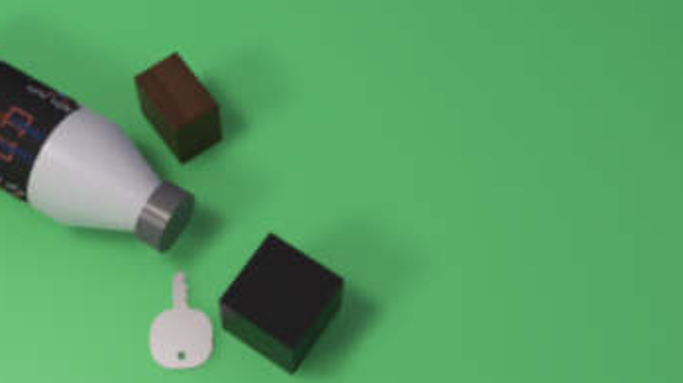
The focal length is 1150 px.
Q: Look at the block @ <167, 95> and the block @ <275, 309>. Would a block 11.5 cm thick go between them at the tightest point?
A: no
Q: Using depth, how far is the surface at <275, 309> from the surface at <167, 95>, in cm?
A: approx. 11.5 cm
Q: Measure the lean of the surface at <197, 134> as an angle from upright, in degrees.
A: approx. 0°
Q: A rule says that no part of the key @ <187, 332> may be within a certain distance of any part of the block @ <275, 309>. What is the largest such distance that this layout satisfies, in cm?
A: approx. 0.5 cm
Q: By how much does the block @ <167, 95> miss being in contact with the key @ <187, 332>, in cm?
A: approx. 5.5 cm
